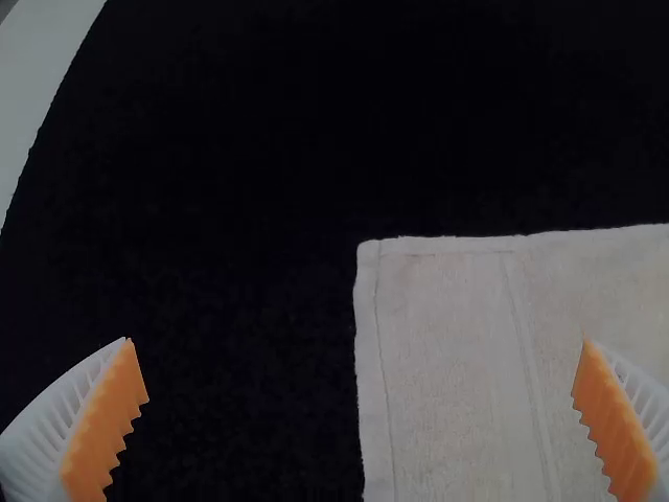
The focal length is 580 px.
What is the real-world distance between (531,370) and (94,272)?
0.250 metres

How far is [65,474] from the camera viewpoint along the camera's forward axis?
0.080 meters

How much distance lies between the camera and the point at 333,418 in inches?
10.20

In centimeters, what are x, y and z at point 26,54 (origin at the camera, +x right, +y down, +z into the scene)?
(-37.0, -22.6, 48.2)

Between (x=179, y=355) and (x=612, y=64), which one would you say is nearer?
(x=179, y=355)

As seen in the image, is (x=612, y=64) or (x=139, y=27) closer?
(x=612, y=64)

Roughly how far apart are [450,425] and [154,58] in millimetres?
368

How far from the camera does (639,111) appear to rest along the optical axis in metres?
0.371

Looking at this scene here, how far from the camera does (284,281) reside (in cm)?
30.1

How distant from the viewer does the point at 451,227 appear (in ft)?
1.038

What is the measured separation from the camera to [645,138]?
35.5 centimetres

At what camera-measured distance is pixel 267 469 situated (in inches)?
9.66

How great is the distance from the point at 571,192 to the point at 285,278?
0.176m

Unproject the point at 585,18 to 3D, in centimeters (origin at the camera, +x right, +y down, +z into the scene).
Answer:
(20.1, -22.0, 44.3)

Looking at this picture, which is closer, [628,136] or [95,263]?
[95,263]

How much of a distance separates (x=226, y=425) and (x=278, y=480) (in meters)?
0.038

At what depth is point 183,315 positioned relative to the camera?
0.292 meters
